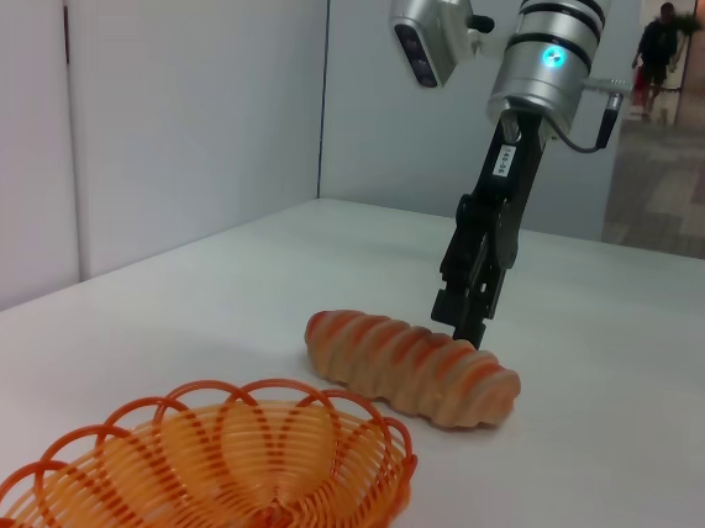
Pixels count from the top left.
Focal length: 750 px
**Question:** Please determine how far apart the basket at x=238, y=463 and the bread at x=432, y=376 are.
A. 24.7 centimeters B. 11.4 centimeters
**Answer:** B.

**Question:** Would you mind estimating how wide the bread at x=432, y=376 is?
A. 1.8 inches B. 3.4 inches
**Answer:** A.

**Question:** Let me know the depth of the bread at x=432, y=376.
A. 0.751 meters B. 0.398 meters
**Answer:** B.

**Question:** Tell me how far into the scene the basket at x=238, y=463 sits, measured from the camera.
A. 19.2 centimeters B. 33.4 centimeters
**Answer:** B.

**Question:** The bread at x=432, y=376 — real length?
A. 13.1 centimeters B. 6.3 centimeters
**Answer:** A.

